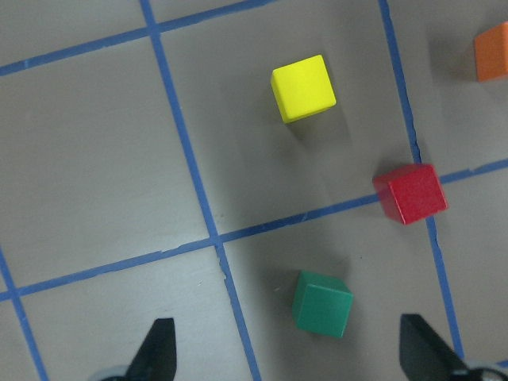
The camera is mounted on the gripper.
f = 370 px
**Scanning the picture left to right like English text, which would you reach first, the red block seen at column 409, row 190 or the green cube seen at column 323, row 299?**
the green cube

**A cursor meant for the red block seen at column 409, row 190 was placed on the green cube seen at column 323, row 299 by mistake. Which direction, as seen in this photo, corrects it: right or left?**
right

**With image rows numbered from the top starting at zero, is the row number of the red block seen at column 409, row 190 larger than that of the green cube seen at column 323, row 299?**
no

